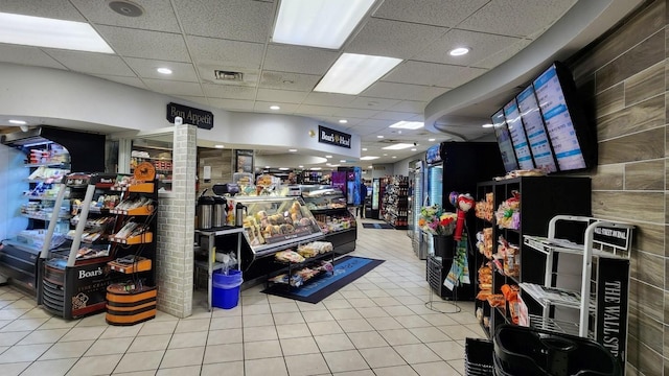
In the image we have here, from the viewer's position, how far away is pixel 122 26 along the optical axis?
9.85 ft

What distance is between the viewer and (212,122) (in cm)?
613

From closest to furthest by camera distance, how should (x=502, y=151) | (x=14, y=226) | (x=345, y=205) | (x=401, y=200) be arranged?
1. (x=502, y=151)
2. (x=14, y=226)
3. (x=345, y=205)
4. (x=401, y=200)

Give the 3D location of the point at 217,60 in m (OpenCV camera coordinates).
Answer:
(-1.40, -1.54, 3.79)

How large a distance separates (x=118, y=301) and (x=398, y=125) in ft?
20.6

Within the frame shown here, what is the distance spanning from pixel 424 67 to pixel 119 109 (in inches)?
174

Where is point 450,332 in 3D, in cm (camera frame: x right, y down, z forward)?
(135, 169, 369)

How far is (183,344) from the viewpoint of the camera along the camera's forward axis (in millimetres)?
3232

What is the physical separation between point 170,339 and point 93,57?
133 inches

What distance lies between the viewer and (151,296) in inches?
151

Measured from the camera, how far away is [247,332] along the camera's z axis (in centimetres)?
352

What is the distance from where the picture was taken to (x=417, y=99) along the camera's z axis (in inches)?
210

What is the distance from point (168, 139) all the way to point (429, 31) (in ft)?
12.5

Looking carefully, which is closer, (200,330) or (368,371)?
(368,371)

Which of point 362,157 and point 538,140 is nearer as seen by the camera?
point 538,140

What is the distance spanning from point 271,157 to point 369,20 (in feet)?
36.8

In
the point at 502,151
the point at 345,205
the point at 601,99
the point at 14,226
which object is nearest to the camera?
the point at 601,99

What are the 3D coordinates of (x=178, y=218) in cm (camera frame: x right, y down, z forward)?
(-195, 39, 395)

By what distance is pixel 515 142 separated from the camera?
3637 millimetres

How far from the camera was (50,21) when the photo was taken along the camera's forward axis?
3074 millimetres

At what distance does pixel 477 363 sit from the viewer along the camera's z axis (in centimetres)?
199

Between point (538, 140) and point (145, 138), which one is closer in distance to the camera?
point (538, 140)

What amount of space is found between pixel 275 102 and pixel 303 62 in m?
2.02
